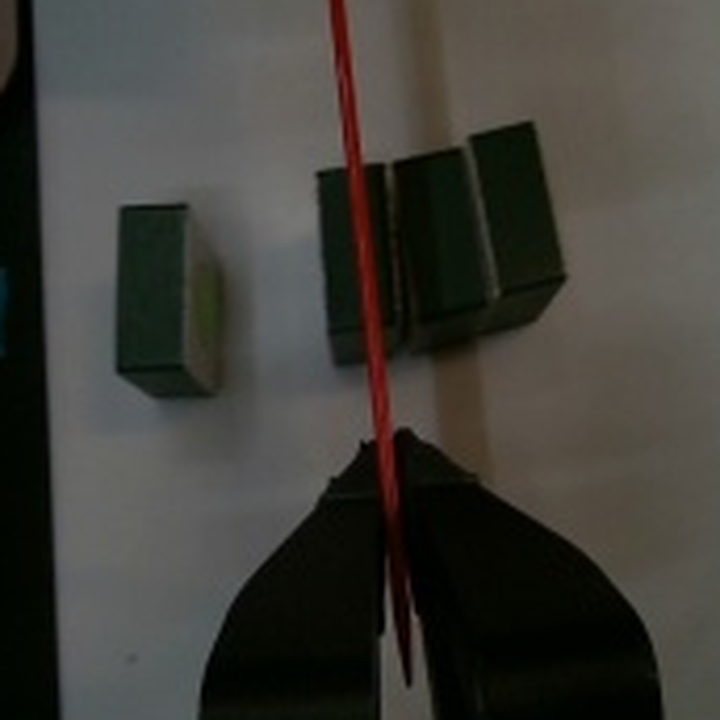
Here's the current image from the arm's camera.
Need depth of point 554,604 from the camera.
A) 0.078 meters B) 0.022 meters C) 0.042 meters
A
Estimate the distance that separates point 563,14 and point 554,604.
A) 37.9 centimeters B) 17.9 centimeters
B
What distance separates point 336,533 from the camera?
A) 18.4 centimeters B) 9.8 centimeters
B
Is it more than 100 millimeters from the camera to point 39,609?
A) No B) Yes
B
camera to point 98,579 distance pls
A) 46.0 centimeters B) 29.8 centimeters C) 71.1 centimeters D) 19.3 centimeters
D
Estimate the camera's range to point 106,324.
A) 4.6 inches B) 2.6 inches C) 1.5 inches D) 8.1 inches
D
